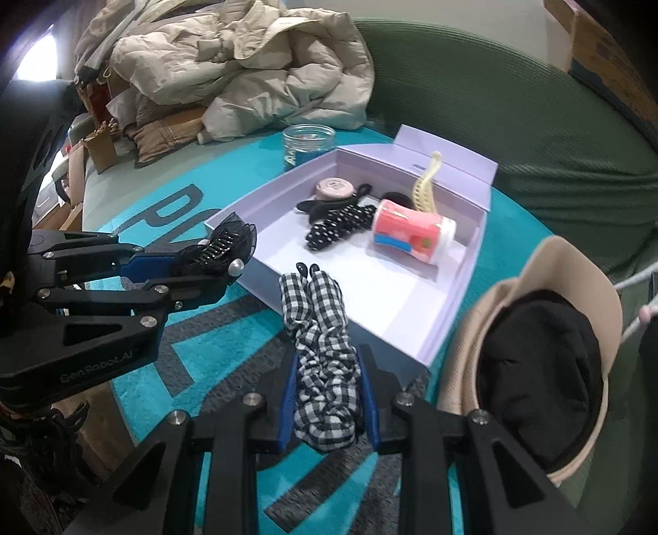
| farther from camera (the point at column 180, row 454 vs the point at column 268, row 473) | The point at column 268, row 473. |
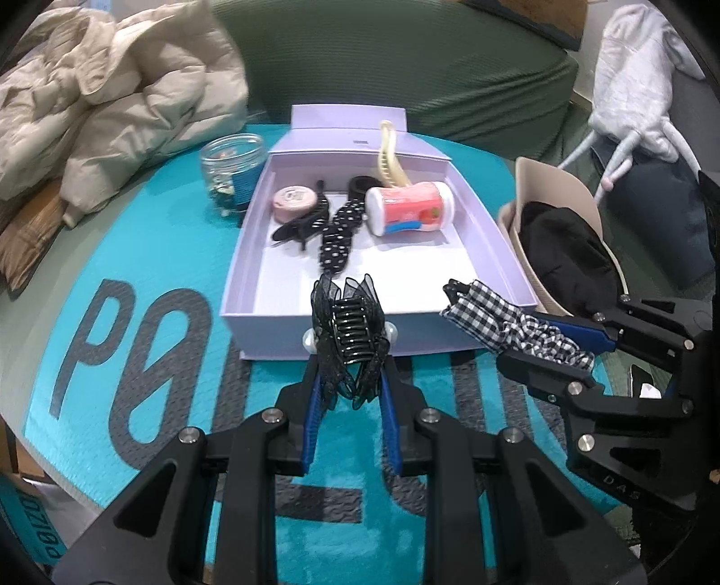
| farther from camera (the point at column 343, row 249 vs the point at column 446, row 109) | The point at column 446, row 109. |
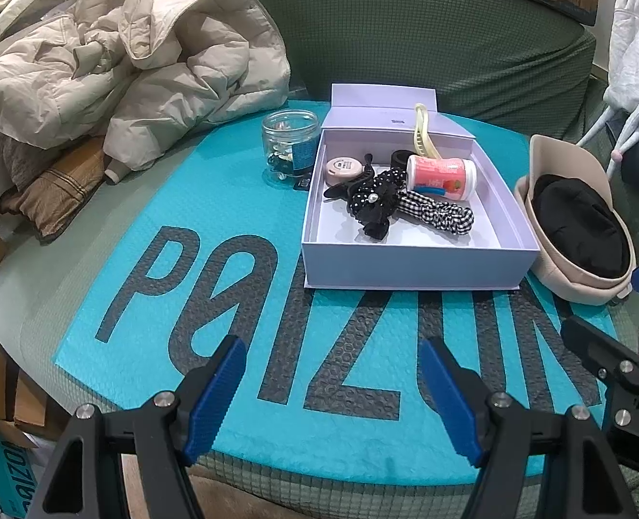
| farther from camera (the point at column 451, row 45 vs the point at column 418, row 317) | The point at column 451, row 45. |
